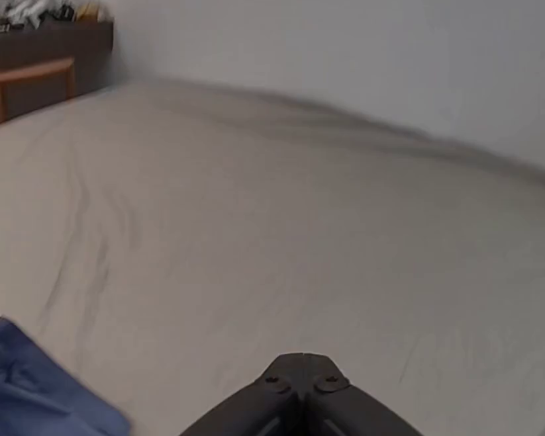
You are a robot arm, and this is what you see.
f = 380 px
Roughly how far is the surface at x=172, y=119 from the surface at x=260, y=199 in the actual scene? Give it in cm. Approx. 52 centimeters.
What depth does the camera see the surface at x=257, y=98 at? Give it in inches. Approx. 53 inches.
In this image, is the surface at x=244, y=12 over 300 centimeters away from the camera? No.
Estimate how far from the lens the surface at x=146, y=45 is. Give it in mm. Approx. 1499 millimeters.
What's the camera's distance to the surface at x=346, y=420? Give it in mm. Approx. 75 millimeters.
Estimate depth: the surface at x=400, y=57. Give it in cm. Approx. 115 centimeters.
